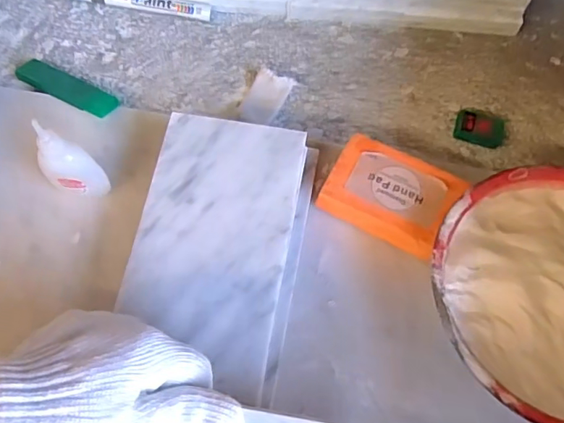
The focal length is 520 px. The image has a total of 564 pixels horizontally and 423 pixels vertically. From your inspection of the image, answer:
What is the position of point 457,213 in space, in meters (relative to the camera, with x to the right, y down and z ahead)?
(0.116, 0.001, 0.361)

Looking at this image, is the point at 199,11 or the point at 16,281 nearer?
the point at 16,281

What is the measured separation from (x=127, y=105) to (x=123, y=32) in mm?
86

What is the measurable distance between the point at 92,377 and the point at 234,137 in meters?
0.20

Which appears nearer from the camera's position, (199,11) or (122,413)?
(122,413)

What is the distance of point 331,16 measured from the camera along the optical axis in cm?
48.4

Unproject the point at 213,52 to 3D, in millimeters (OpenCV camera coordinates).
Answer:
(-64, -147, 473)

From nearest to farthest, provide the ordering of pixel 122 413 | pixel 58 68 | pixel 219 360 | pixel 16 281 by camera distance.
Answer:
pixel 122 413, pixel 219 360, pixel 16 281, pixel 58 68

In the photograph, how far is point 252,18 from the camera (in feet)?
1.61

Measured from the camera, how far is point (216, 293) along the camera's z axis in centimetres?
33.8

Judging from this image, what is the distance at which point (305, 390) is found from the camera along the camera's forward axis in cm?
35.4

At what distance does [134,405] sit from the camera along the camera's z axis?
0.812ft

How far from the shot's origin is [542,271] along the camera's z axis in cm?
35.2

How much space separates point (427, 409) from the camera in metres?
0.35

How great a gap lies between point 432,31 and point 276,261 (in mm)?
282

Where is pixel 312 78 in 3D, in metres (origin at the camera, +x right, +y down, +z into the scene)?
(0.026, -0.118, 0.464)

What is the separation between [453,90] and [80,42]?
0.34 m

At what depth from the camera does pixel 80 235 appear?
0.39m

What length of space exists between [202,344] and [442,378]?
0.16 m

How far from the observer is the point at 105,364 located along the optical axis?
0.25 m

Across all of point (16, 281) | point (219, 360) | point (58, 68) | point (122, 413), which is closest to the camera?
point (122, 413)

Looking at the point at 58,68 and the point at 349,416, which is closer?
the point at 349,416

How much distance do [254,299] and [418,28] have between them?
12.12 inches
